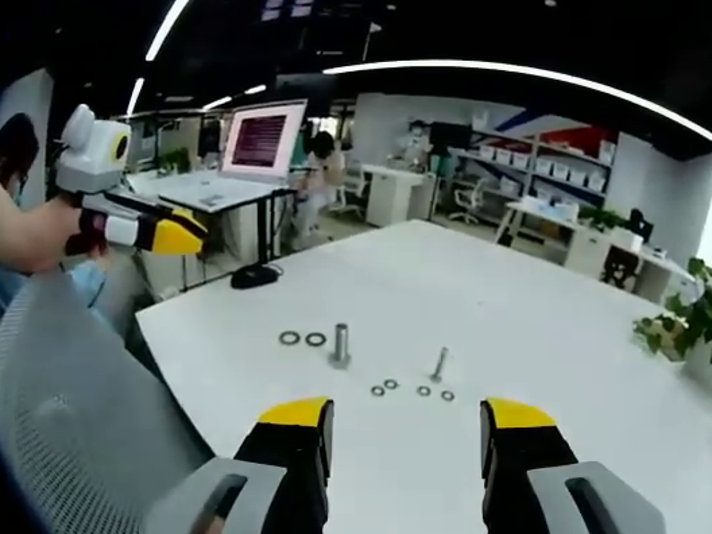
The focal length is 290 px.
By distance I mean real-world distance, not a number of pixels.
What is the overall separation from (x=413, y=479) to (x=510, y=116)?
582.7 cm

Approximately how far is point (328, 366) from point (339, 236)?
286.4 centimetres

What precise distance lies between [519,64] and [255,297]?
15.126ft

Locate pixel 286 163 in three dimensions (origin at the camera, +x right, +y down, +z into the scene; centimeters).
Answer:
(-19.5, -27.8, 72.6)

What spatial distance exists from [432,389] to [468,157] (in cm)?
554.1

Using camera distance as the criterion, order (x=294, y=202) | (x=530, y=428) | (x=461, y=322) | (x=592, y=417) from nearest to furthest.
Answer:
(x=530, y=428)
(x=592, y=417)
(x=461, y=322)
(x=294, y=202)

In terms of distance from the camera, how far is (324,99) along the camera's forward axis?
5.670 feet

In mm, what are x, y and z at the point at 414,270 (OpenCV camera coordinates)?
(158, 9, 758)

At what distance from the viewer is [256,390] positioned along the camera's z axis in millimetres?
344

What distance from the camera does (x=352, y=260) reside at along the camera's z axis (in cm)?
77.9

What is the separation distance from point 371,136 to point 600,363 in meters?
6.567

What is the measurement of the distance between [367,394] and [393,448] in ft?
0.301

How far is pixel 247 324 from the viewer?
0.478 m

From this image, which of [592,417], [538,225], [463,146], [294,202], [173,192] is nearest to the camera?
[592,417]

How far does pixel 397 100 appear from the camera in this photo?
548.2 centimetres

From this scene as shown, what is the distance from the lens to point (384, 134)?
19.119 feet

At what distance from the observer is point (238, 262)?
2.269 meters

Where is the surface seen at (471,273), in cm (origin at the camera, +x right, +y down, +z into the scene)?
(33.3, 1.7, 78.1)

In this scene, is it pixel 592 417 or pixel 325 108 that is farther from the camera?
pixel 325 108

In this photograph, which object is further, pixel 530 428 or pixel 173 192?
pixel 173 192

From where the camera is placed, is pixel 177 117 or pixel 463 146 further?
pixel 177 117

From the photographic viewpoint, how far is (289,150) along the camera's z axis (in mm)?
719

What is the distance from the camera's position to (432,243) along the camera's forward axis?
1.005m
